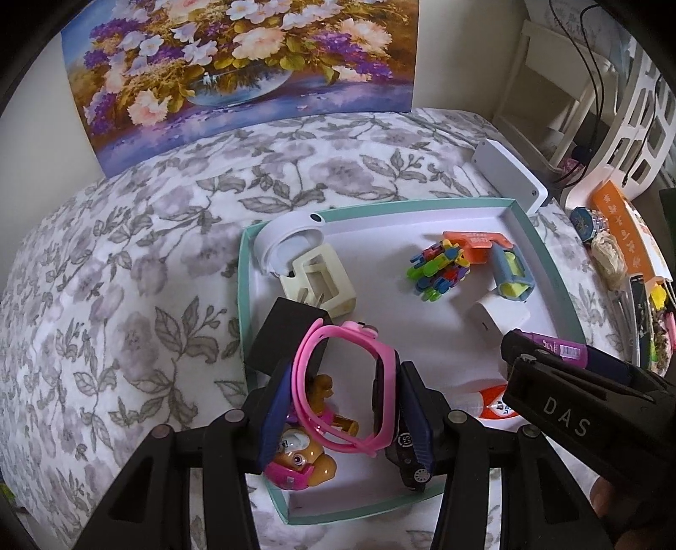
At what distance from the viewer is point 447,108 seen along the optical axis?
1.342ft

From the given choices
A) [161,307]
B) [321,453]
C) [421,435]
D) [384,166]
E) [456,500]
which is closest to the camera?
[456,500]

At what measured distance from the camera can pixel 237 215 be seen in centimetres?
25.1

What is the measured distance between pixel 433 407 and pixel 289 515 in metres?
0.142

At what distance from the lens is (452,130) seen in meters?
0.342

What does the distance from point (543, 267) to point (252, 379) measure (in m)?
0.295

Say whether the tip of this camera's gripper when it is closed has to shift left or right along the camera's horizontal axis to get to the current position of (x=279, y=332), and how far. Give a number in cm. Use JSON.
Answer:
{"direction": "left", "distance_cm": 3.9}

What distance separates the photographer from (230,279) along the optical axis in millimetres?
220

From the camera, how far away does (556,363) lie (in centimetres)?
7.9

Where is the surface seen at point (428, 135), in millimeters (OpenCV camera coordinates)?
(133, -251, 329)

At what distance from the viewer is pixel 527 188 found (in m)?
0.236

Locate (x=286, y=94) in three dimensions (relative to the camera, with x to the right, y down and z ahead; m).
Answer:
(-0.087, -0.315, 0.306)

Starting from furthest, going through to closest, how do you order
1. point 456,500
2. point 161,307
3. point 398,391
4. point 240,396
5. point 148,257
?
point 148,257
point 161,307
point 240,396
point 398,391
point 456,500

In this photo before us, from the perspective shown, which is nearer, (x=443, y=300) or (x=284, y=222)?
(x=284, y=222)

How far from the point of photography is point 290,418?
0.143 m

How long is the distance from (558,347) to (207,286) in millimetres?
289

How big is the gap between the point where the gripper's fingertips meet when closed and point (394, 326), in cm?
8.3

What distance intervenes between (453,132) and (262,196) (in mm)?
306

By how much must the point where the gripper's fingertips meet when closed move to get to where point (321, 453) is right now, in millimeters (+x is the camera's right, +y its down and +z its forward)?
(-12, 58, 4)

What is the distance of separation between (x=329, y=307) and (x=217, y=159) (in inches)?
11.20

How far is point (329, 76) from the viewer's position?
0.957ft

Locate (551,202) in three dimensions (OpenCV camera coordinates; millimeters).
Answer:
(328, -149, 288)

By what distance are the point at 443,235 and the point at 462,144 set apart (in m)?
0.233

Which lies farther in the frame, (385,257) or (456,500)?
(385,257)

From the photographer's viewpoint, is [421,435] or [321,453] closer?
[421,435]

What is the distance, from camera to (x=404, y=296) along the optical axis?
0.213 metres

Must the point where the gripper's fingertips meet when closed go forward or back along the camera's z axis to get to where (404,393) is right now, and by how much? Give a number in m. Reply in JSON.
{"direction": "back", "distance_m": 0.030}
